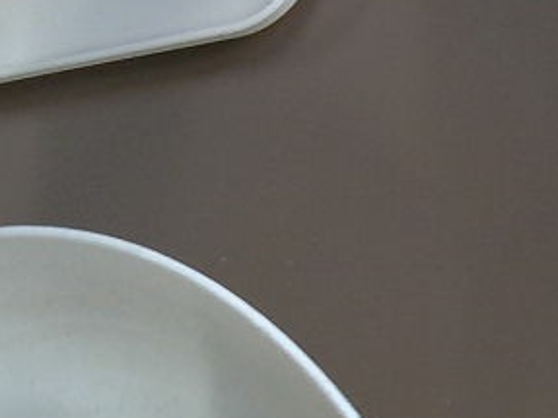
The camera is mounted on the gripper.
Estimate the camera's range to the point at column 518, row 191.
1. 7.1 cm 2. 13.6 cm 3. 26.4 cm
3. 26.4 cm
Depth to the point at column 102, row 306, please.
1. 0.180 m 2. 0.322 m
1. 0.180 m
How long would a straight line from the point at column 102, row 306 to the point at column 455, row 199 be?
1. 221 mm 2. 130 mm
2. 130 mm
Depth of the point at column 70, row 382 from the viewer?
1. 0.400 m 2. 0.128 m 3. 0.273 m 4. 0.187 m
4. 0.187 m
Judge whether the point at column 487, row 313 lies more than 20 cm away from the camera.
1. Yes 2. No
1. Yes
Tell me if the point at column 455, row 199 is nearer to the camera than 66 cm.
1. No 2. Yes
2. Yes
